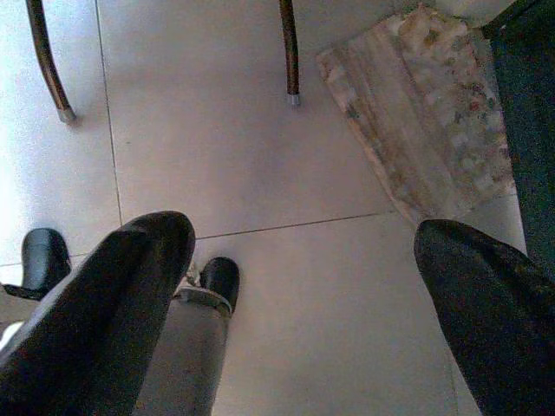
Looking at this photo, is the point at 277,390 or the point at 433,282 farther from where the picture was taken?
Of the point at 277,390 and the point at 433,282, the one with the larger depth is the point at 277,390.

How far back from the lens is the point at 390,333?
Along the camera's viewing axis, the point at 390,333 is 26.3 inches out.

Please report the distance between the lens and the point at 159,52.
The range from the camera to the point at 159,52 is 24.7 inches.

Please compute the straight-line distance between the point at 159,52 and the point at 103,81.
Straight-line distance, the point at 159,52 to the point at 103,81: 4.3 inches.

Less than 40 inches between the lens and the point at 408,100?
Yes.

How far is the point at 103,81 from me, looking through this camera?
The point at 103,81 is at a depth of 24.3 inches.

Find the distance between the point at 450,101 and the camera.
In this image, the depth of the point at 450,101 is roughly 27.5 inches.

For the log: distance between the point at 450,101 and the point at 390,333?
The vector from the point at 450,101 to the point at 390,333 has a length of 18.6 inches.

